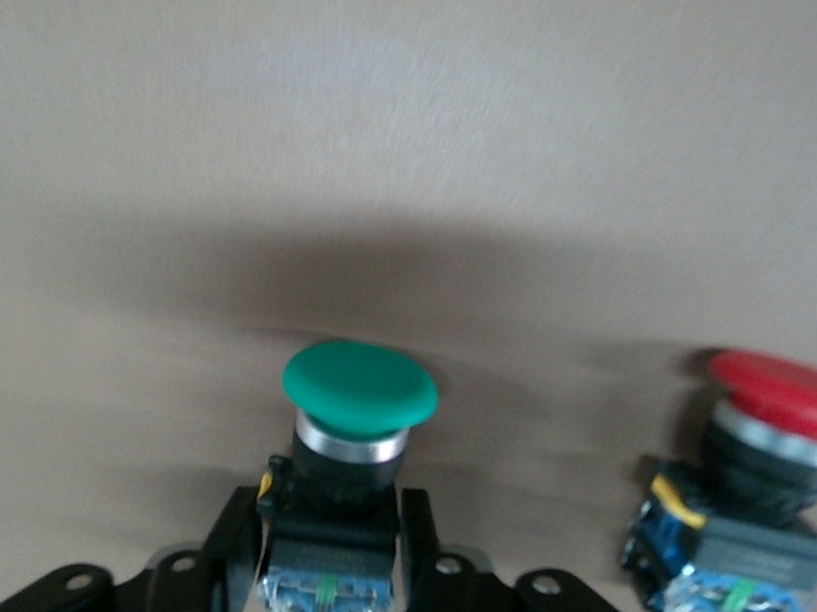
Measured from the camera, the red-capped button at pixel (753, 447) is 14 centimetres away.
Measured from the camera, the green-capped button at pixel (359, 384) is 13 centimetres away.
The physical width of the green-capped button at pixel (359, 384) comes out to 4 centimetres.
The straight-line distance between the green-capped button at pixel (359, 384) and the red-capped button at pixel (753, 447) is 10 centimetres.
